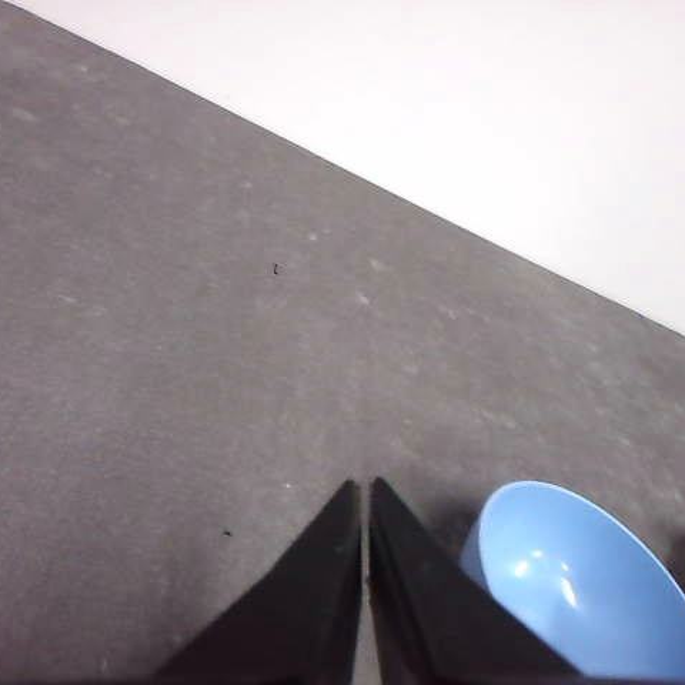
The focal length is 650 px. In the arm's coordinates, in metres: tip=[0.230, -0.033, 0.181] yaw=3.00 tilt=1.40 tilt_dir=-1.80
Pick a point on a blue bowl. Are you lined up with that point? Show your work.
Blue bowl: pixel (585, 592)
Where the gripper would land if lowered straight down: below the picture
Gap right in the picture ~ 0.203 m
Gap up in the picture ~ 0.143 m
Picture right, in the arm's axes = (cos(yaw), sin(yaw)) = (cos(3.00), sin(3.00)) = (-0.990, 0.141)
Picture up, in the arm's axes = (-sin(yaw), cos(yaw)) = (-0.141, -0.990)
Move = gap right * picture right + gap up * picture up = 0.203 * (-0.990, 0.141) + 0.143 * (-0.141, -0.990) = (-0.221, -0.113) m
New position = tip + move = (0.230, -0.033) + (-0.221, -0.113) = (0.009, -0.146) m
Length of the move = sqrt((-0.221)**2 + (-0.113)**2) = 0.248 m
Lined up (within 0.02 m)? 0.248 >= 0.02, so no
